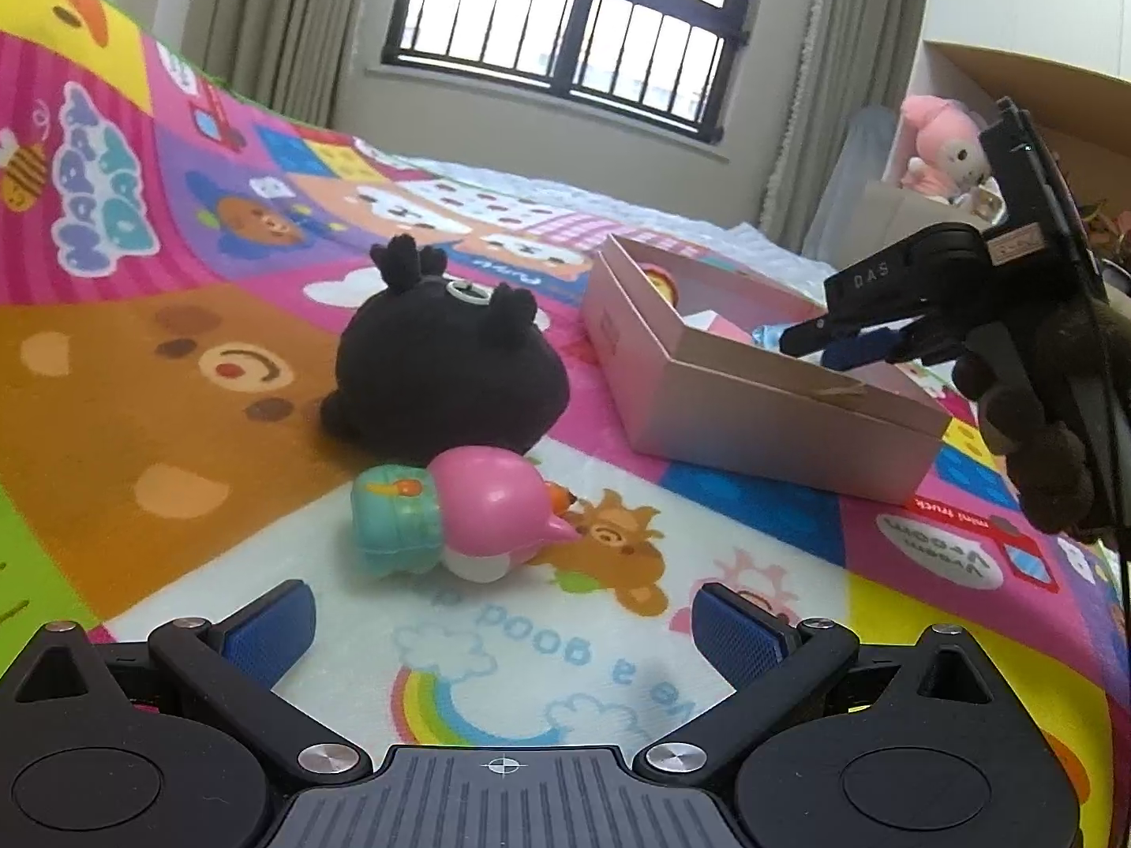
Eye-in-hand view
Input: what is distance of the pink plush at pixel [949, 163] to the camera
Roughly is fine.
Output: 121 cm.
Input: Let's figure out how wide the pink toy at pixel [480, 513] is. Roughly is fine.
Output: 4 cm.
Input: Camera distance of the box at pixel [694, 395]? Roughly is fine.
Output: 26 cm.
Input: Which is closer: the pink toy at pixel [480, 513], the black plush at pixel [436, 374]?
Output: The pink toy.
